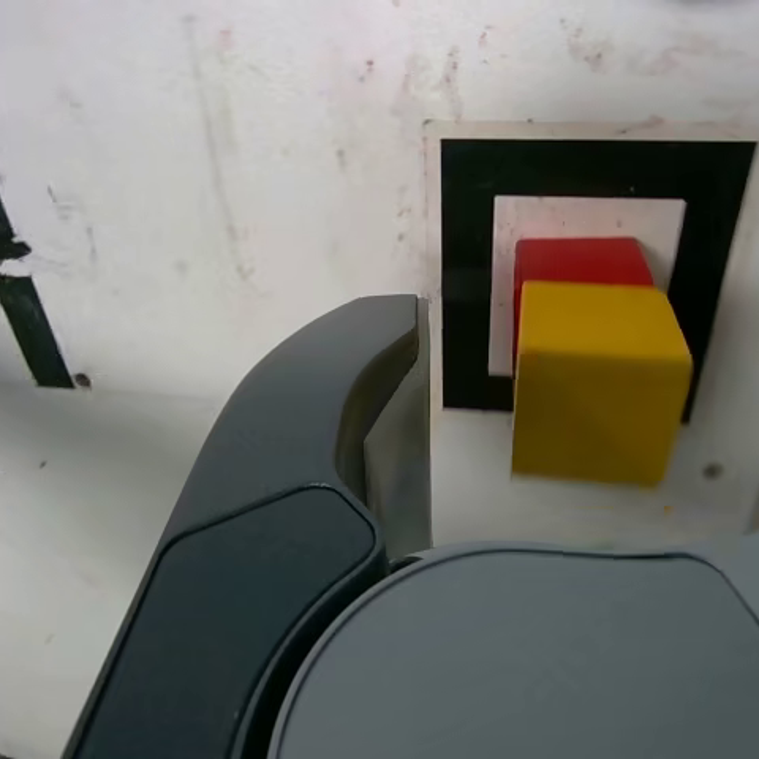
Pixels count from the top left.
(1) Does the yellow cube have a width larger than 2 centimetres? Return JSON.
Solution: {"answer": true}
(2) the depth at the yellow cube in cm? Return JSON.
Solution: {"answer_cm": 14.5}
